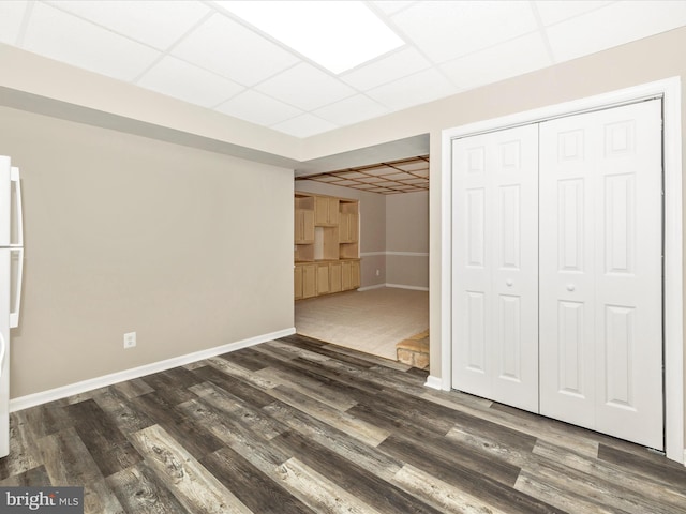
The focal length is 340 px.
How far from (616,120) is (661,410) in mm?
1840

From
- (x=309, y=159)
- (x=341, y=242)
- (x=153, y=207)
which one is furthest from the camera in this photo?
(x=341, y=242)

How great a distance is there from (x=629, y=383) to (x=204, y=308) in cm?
373

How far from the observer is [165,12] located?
1889 mm

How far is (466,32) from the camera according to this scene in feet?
6.77

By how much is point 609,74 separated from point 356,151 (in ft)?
7.22

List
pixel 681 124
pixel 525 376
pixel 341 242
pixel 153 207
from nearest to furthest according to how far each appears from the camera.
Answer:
pixel 681 124 → pixel 525 376 → pixel 153 207 → pixel 341 242

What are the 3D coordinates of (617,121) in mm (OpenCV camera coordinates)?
(1781, -878, 2213)

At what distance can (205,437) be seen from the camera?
224 centimetres

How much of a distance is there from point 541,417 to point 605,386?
0.49 metres

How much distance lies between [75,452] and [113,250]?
1672 millimetres

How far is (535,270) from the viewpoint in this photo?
101 inches

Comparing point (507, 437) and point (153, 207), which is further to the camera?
point (153, 207)

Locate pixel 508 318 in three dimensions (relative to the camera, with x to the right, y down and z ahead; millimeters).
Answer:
(1304, 485, 2689)

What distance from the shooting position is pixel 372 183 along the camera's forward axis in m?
7.62

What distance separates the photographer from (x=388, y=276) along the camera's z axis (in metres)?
9.59

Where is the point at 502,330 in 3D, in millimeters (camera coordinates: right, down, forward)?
(1268, 585, 2721)

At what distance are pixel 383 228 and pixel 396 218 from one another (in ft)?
1.49

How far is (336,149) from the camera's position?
383 centimetres

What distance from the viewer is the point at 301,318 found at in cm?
566

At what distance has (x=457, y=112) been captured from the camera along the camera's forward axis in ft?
9.50

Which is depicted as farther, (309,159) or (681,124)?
(309,159)

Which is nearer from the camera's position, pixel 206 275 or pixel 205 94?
pixel 205 94
